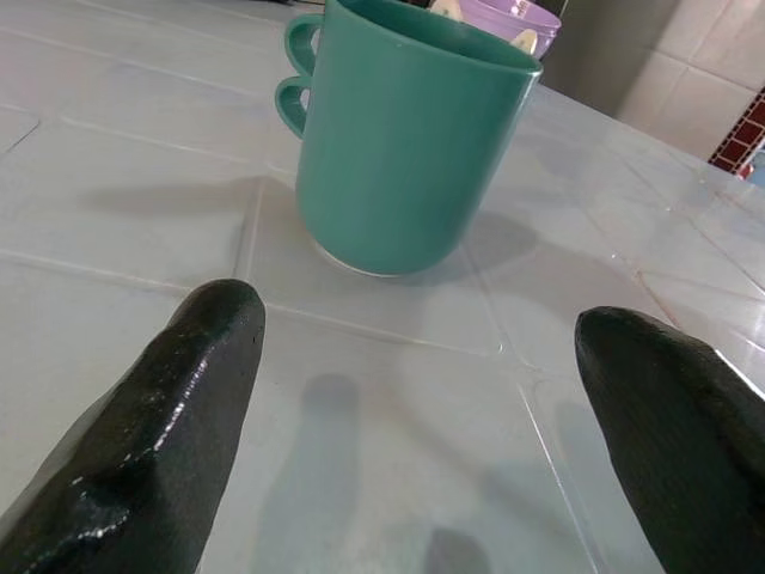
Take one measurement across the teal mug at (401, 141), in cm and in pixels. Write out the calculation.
Physical size ≈ 10.0 cm
Edge pixels: (279, 86), (489, 181)
Size in the image = √((489 - 279)² + (181 - 86)²) = 230 px
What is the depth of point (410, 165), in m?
0.170
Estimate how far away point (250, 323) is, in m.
0.090
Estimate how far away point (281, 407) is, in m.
0.145
